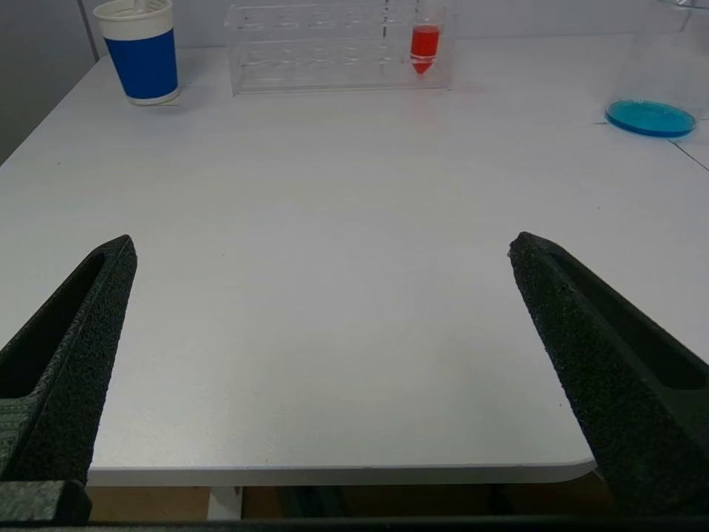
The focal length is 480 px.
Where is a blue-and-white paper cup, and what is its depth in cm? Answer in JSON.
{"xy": [136, 30], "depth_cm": 46.5}
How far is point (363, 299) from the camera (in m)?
0.285
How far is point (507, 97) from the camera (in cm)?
48.1
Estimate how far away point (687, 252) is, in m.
0.300
